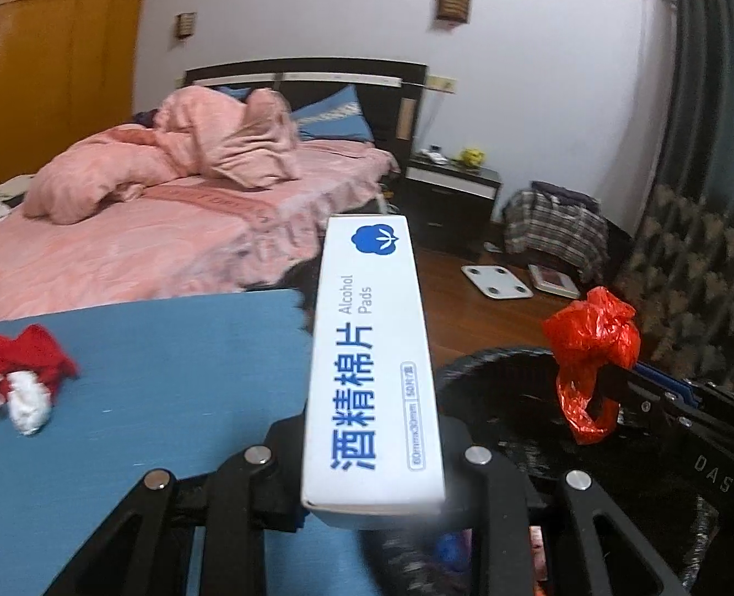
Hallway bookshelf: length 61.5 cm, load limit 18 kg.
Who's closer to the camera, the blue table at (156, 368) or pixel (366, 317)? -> pixel (366, 317)
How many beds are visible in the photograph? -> One bed
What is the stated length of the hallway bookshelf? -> The stated length of the hallway bookshelf is 61.5 cm.
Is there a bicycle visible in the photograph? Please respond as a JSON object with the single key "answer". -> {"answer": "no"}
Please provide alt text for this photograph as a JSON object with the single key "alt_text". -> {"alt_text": "A gripper holds a white box with blue lettering in a bedroom, with pink bedding in the background."}
